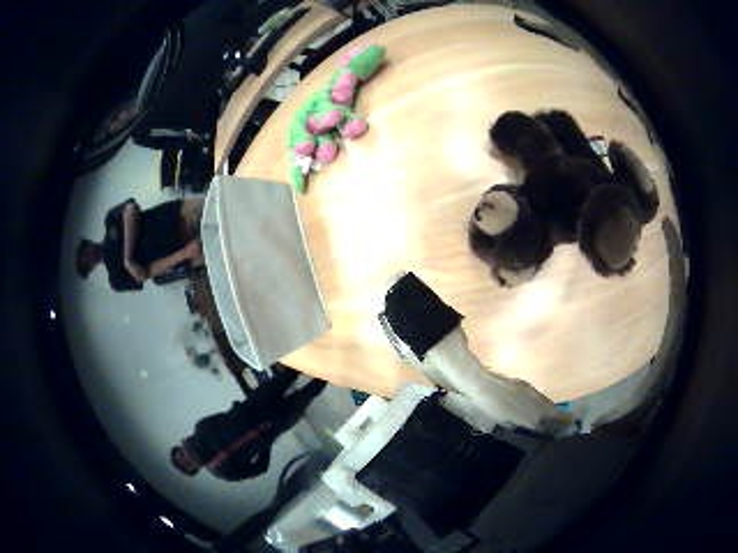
- How much farther from the viewer is the spot at 330,399 than the spot at 386,250? (in inches)
- 66.7 in
- What's the distance from my viewpoint to the spot at 229,206? (in inches)
- 8.8 in
- Estimate the distance from the camera to the spot at 480,141. (in inches)
- 5.8 in
- Is the spot at 335,201 less than 8.2 in away from where the picture was taken? (yes/no)
- no
- Taking depth into account, what's the distance between the spot at 229,206 and the spot at 386,250? (in inches)
- 10.2 in
- If you stretched a string from the spot at 335,201 straight to the spot at 330,399, how long would it be? (in inches)
- 97.6 in
